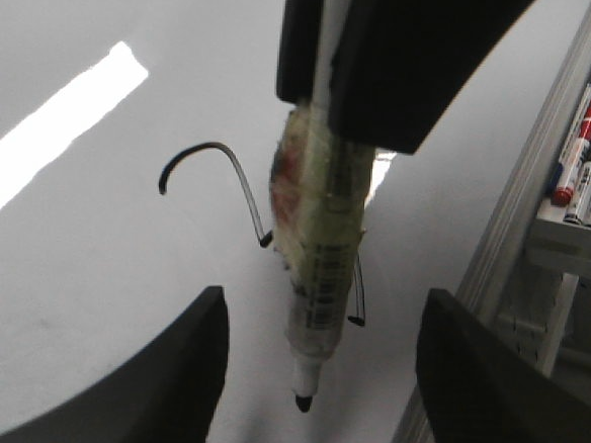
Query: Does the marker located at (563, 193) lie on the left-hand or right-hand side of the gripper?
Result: right
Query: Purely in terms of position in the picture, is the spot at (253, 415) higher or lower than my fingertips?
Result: lower
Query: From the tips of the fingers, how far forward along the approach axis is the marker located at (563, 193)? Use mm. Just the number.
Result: 299
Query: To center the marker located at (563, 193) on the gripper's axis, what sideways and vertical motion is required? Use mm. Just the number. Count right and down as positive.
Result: [209, 89]
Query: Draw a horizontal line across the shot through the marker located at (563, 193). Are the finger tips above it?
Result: no
